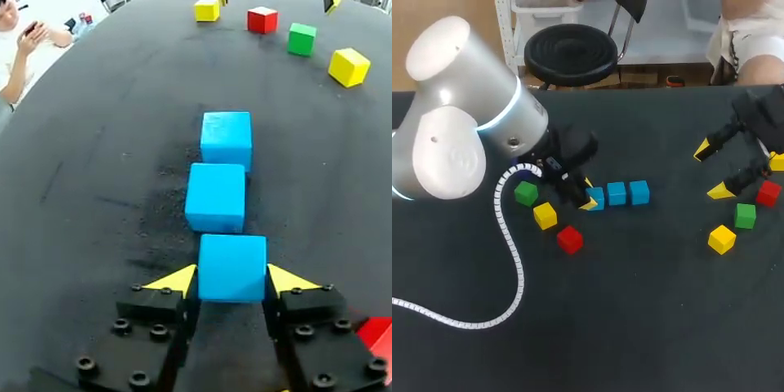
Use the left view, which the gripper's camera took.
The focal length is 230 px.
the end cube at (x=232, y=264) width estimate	3 cm
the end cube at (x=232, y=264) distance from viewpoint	10 cm
